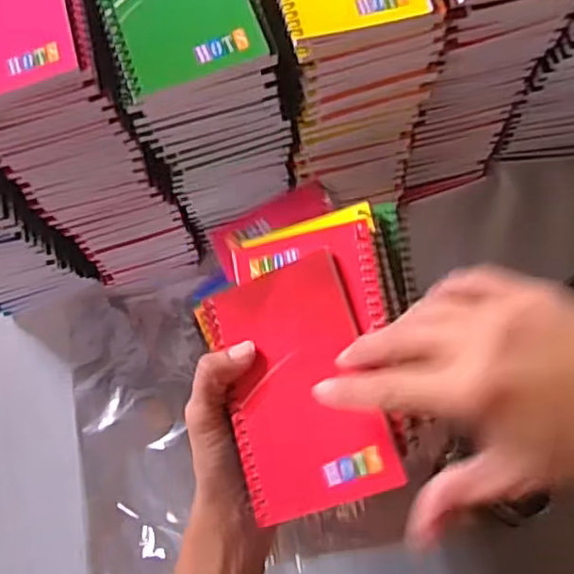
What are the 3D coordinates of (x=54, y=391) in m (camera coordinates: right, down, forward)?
(-0.210, 0.094, 0.579)

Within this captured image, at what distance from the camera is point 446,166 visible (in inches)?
23.42

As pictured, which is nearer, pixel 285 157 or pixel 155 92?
pixel 155 92

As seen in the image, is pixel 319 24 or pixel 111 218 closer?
pixel 319 24

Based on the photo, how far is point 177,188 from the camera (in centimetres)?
48.5

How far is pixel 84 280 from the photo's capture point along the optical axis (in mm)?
601

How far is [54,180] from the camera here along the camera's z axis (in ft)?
1.497

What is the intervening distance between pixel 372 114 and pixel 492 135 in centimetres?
16.0

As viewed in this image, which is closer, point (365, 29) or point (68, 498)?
point (365, 29)

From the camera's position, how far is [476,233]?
2.000 feet

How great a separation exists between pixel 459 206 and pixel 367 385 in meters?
0.377

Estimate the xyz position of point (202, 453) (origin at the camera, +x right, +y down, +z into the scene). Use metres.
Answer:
(-0.047, 0.093, 0.358)

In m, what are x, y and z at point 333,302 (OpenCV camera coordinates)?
(0.025, 0.008, 0.351)

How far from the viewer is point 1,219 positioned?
458 millimetres

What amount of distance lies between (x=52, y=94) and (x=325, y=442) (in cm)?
25.2

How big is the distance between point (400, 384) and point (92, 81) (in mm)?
249

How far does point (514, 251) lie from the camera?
1.960 ft

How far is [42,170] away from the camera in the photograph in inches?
17.44

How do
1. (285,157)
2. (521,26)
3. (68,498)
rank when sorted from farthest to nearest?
(68,498), (285,157), (521,26)

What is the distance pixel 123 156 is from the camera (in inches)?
17.59

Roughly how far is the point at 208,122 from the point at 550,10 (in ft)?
0.748

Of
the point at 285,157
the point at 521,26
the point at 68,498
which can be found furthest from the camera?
the point at 68,498

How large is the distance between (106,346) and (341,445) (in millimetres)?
326
